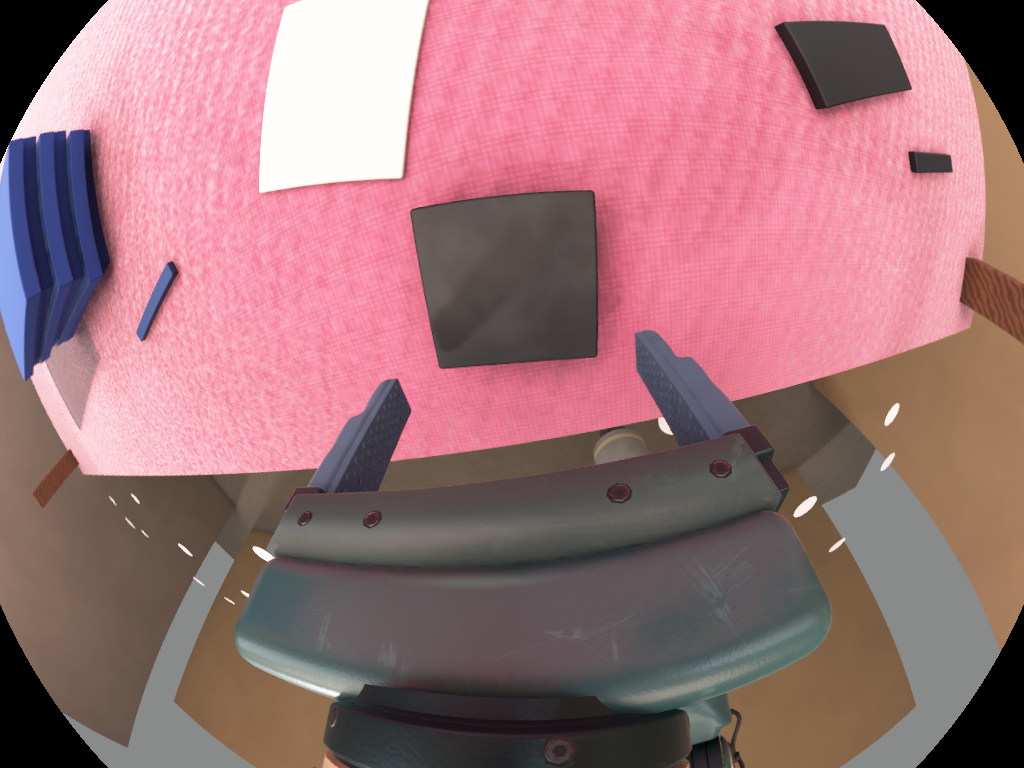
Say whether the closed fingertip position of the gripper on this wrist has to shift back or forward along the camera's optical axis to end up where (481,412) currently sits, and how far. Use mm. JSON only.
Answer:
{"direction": "forward", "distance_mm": 93}

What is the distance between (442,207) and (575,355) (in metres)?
0.104

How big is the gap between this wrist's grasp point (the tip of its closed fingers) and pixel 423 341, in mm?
91

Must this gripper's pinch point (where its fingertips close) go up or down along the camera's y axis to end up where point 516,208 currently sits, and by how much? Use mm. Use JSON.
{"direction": "up", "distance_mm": 77}

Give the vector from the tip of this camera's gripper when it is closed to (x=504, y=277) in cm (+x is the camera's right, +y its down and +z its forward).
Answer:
(-0.5, -4.8, 0.8)

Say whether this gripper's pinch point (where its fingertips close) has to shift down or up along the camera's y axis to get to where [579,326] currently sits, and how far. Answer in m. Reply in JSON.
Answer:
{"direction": "up", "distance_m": 0.026}

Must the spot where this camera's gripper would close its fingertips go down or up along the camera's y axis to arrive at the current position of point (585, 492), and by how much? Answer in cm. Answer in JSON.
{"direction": "down", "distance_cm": 2.5}

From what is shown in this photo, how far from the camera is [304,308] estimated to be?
8.03 inches

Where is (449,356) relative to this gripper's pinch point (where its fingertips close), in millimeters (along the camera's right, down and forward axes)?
(-36, -10, 31)

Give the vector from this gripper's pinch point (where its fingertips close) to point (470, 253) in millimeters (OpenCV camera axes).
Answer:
(-22, -59, 2)

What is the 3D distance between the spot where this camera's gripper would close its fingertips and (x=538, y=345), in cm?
3.3

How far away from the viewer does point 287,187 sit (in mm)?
157

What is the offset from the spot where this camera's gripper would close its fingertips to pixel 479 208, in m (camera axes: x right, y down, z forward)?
(-0.017, -0.078, -0.010)

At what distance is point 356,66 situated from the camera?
0.391 feet

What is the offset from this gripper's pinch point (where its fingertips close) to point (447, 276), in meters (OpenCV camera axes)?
(-0.034, -0.049, 0.008)

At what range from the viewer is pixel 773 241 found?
0.169 metres

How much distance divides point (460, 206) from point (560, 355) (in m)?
0.094

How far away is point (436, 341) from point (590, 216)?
0.338 ft

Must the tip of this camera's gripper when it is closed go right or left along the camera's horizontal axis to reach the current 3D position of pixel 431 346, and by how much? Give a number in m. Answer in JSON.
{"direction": "left", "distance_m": 0.055}

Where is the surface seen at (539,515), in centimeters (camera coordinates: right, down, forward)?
(0.5, 2.4, 5.7)
